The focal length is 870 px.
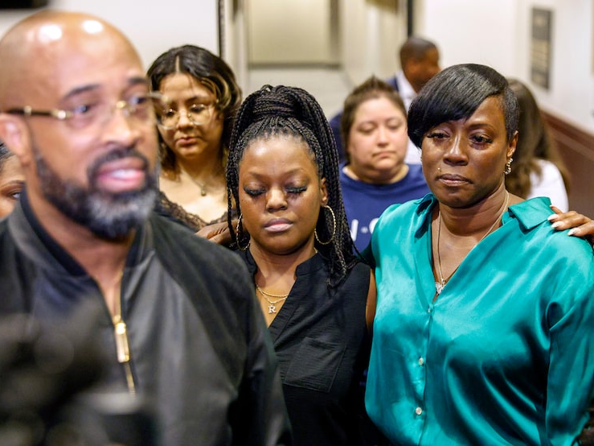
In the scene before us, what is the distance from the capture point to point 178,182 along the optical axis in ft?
8.59

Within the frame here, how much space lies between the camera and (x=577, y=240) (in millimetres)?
1684

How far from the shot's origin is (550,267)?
1664 mm

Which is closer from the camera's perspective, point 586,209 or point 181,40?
point 181,40

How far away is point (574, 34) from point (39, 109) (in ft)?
20.4

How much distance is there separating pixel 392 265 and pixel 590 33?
16.2 ft

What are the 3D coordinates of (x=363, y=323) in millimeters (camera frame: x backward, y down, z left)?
(-1910, 220, -147)

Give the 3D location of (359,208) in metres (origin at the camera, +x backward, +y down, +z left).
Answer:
(-2.76, -0.04, -0.20)

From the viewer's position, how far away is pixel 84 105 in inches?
43.0

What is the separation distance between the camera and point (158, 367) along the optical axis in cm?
116

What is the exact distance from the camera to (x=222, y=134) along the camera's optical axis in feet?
8.40

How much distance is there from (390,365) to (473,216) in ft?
1.18

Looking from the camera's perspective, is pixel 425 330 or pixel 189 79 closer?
pixel 425 330

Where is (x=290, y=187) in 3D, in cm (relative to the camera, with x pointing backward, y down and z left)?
(-190, -8, 1)

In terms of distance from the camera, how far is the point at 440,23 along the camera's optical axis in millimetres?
6659

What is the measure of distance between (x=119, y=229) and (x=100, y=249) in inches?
2.4

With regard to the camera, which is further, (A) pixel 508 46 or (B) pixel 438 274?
(A) pixel 508 46

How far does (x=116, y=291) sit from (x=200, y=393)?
0.59 ft

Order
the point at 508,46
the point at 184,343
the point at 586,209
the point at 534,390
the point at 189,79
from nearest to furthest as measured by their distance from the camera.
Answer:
the point at 184,343 → the point at 534,390 → the point at 189,79 → the point at 586,209 → the point at 508,46

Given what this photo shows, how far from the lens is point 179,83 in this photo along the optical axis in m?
2.51

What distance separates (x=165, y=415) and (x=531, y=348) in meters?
0.82

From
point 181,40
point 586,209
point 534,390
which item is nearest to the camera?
point 534,390

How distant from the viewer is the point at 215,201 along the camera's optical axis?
8.39 ft
